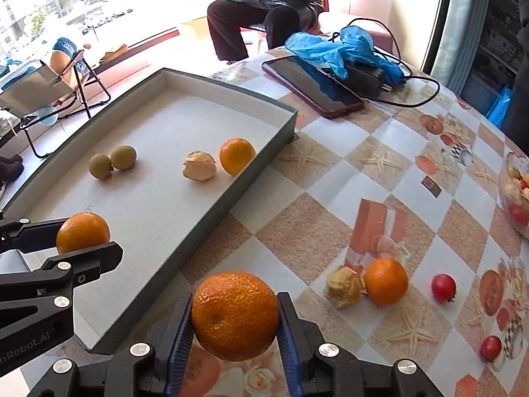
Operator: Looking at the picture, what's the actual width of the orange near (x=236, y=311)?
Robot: 35 mm.
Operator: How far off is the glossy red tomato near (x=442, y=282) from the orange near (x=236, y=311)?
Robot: 187 mm.
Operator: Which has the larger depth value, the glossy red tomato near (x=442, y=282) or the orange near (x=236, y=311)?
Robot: The glossy red tomato.
